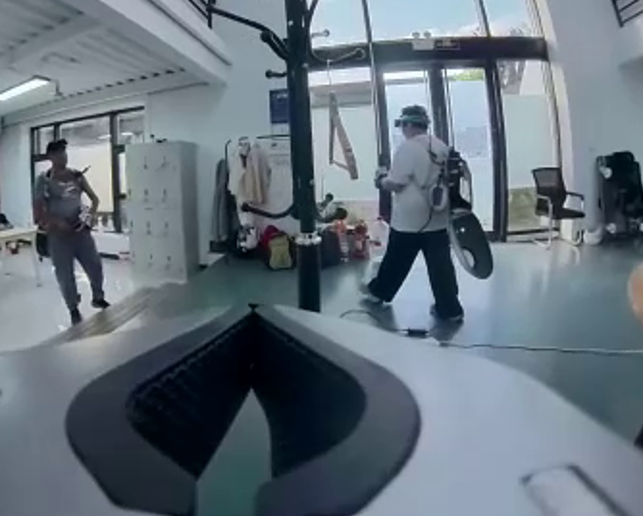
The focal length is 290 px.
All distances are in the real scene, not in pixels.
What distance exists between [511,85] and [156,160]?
489.0cm

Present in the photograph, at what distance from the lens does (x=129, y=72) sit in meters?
2.839

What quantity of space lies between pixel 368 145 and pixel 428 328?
2387 millimetres

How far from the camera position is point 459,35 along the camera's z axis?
3.041 m

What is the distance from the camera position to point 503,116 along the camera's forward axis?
3404mm

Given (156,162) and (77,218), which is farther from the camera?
(156,162)

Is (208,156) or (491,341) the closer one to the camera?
(491,341)

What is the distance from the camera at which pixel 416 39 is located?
308.1 centimetres

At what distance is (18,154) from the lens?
12.508 feet

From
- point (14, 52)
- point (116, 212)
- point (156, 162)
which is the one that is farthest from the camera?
point (116, 212)

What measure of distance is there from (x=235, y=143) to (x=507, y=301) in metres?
3.299

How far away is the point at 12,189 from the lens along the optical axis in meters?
4.028

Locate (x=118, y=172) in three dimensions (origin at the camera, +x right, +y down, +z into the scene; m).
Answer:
(-3.311, -1.239, 3.896)

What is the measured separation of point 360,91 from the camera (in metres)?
3.397

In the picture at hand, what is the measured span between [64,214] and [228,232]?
196.9 centimetres

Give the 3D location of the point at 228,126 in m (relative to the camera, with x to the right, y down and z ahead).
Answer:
(-1.205, -1.693, 3.388)

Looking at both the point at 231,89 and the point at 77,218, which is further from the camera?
the point at 231,89

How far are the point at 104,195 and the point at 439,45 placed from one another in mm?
5722

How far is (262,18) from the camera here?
295.1 cm

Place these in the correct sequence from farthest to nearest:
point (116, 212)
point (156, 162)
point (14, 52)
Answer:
point (116, 212)
point (156, 162)
point (14, 52)

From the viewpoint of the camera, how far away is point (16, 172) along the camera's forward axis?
3918 millimetres

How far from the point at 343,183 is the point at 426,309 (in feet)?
6.445

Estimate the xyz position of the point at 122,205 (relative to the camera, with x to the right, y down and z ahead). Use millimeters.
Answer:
(-3259, -709, 4069)
